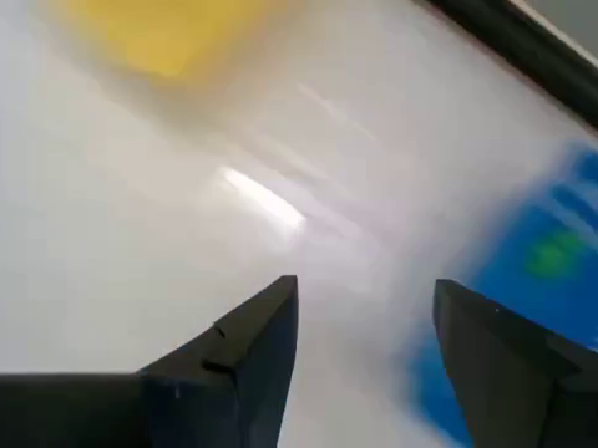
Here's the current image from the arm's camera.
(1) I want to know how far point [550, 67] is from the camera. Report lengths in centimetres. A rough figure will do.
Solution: 23
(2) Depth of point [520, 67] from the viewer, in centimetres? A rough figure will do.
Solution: 24
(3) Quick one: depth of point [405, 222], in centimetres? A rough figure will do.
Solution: 21
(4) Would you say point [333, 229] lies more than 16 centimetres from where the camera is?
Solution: Yes
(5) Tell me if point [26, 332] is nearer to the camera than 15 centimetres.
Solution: No
